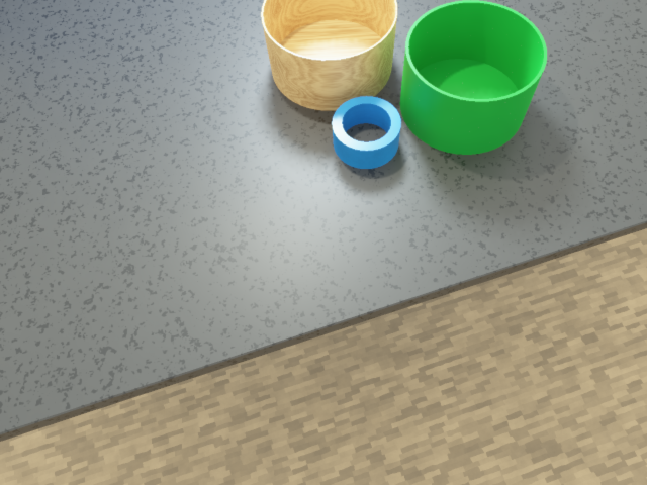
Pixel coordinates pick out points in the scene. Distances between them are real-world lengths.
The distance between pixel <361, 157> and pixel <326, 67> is 14.6 cm.
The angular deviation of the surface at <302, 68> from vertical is 1 deg.
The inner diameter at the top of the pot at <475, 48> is 19.5 cm.
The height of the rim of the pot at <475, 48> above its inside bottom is 11.6 cm.
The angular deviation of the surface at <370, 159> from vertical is 0 deg.
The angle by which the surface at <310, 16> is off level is 88 deg.
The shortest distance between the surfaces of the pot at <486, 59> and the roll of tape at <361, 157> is 2.1 cm.
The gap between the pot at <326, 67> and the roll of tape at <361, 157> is 2.1 cm.
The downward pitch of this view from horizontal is 62 deg.
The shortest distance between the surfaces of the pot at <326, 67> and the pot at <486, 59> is 2.9 cm.
